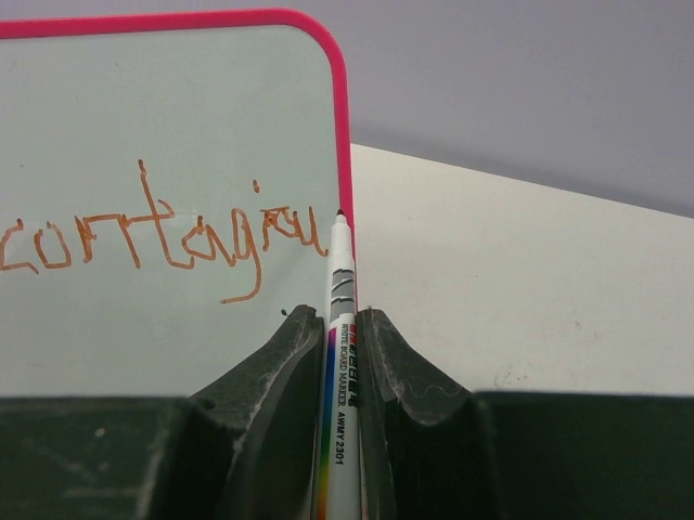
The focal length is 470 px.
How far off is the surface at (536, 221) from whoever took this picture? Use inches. 19.1 inches.
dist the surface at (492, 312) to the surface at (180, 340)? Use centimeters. 28.0 centimeters.
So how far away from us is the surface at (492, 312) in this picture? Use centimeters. 41.6 centimeters.
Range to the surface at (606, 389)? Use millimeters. 376 millimeters.
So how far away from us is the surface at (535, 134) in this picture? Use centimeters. 49.0 centimeters.
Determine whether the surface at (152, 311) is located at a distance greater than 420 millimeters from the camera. Nope.
